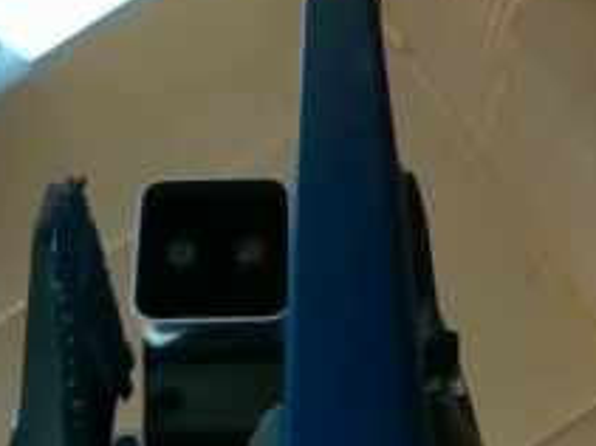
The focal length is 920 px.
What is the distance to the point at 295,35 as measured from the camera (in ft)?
3.019

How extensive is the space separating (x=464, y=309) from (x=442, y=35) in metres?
0.279

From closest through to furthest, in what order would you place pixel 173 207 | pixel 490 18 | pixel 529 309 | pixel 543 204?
pixel 173 207 → pixel 490 18 → pixel 543 204 → pixel 529 309

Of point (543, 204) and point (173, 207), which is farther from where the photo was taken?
point (543, 204)

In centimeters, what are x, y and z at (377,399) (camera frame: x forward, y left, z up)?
(7.4, -0.6, -1.4)

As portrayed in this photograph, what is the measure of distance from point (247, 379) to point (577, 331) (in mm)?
714

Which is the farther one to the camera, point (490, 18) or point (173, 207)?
point (490, 18)

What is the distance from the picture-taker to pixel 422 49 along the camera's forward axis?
2.803 ft

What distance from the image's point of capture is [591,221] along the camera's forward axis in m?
0.651

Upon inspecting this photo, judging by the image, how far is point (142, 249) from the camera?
0.242 m

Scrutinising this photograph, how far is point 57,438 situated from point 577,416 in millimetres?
784

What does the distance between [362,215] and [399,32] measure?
853mm

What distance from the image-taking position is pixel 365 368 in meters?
0.077

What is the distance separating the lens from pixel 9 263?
93.3 centimetres

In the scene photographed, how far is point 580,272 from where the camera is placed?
79.0 centimetres

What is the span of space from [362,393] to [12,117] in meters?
0.926

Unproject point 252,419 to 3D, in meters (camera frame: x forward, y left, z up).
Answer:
(0.206, 0.010, -0.043)

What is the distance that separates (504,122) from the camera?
2.347 feet

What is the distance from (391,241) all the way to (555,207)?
2.209 feet

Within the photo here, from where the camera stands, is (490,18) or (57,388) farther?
(490,18)

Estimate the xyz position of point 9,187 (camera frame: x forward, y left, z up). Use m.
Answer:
(0.939, 0.290, 0.037)

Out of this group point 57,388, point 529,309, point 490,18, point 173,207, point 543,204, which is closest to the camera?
point 57,388

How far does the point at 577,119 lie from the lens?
52.9 centimetres
